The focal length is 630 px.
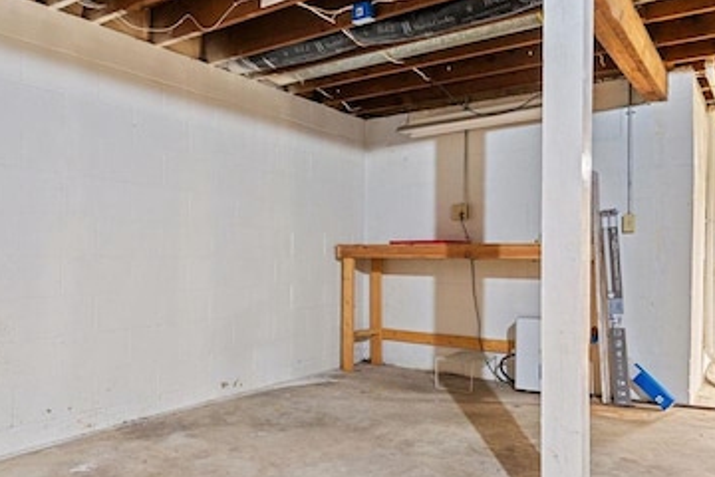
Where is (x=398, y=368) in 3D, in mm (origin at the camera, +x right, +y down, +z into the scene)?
(373, 1239, 5914)

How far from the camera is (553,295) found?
2559mm

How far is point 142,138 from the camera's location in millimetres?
3966

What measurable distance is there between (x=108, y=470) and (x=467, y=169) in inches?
156

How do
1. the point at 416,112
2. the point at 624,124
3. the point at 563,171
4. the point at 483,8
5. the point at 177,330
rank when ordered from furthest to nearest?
the point at 416,112 > the point at 624,124 > the point at 177,330 > the point at 483,8 > the point at 563,171

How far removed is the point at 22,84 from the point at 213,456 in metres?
2.25

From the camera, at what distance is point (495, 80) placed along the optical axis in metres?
5.28

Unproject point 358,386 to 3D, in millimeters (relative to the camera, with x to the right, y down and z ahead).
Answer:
(-1, 1204, 5025)

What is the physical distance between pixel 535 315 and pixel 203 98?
10.3 feet

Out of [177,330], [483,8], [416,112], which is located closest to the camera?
[483,8]

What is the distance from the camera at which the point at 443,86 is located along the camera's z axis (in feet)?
17.6

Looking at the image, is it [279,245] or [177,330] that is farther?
[279,245]

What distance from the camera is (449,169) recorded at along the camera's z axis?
5.83 meters

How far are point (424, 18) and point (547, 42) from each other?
122cm

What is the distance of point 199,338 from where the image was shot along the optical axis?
433cm

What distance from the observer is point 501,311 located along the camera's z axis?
5505 millimetres

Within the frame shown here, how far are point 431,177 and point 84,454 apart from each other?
3.85 m

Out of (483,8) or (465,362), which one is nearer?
(483,8)

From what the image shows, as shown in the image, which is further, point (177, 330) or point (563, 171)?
point (177, 330)

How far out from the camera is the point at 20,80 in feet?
10.9

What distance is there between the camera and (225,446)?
338 centimetres

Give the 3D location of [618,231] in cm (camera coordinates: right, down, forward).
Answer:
(193, -4, 488)

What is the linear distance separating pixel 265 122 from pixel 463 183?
1.89 m
